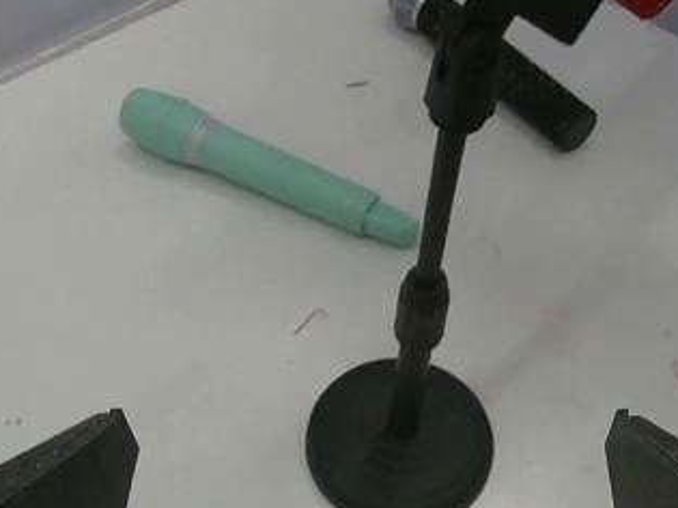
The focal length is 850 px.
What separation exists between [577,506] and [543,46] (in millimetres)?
455

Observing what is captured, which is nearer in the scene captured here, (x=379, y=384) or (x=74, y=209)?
(x=379, y=384)

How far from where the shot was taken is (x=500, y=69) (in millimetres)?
298

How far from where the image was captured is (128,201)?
621 mm

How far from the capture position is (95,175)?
2.096 ft

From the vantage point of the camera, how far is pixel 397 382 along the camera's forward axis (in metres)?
0.438

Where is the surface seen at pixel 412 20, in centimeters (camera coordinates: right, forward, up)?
(6.5, 75.2, 20.2)

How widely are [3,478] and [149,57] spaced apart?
2.176 ft

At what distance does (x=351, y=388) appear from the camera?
19.80 inches

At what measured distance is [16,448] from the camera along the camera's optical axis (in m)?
0.484

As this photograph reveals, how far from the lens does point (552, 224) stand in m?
0.618

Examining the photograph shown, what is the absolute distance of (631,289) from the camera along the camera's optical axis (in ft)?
1.893

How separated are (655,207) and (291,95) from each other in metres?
0.304

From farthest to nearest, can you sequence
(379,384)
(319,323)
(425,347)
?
(319,323) > (379,384) > (425,347)

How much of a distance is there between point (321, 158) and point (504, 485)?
0.297m

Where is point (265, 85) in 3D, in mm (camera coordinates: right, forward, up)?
(-59, 718, 138)

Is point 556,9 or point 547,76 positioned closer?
point 556,9
